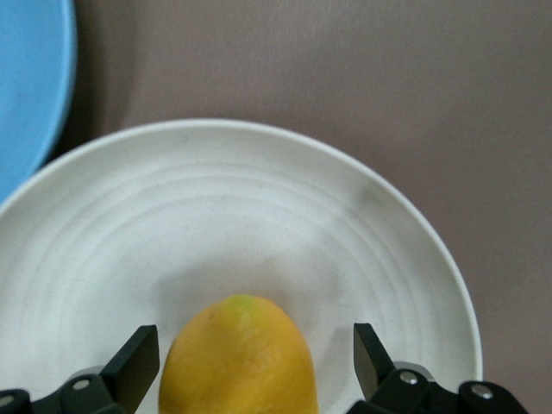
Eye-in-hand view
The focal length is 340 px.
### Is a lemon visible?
Yes

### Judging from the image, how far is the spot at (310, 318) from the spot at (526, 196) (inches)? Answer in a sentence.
That's roughly 4.7 inches.

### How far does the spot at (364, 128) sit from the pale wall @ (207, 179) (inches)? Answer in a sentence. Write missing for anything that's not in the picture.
missing

